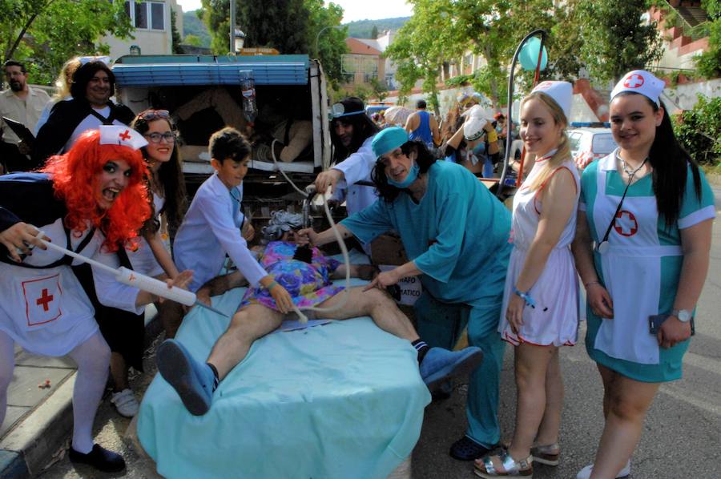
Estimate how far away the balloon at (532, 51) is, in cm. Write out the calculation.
Opposite edges: (533, 36), (533, 71)
Actual size ≈ 28.4 cm
Apparent size = 71 − 36 = 35 px
Focal length ≈ 540 px
Distance = focal length × actual size ÷ apparent size = 540 × 28.4 ÷ 35 = 438.2 cm
